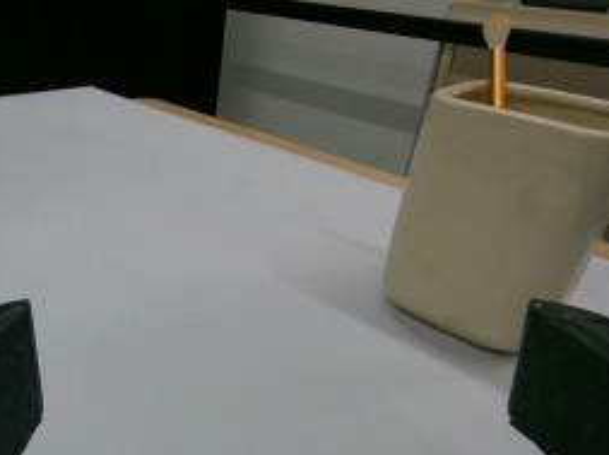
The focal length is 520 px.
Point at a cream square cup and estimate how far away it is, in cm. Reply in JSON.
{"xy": [518, 172], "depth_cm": 20.7}
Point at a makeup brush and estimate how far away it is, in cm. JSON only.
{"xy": [494, 30], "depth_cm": 25.7}
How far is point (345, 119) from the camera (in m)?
1.569
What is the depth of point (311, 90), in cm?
161.8
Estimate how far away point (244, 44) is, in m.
1.741
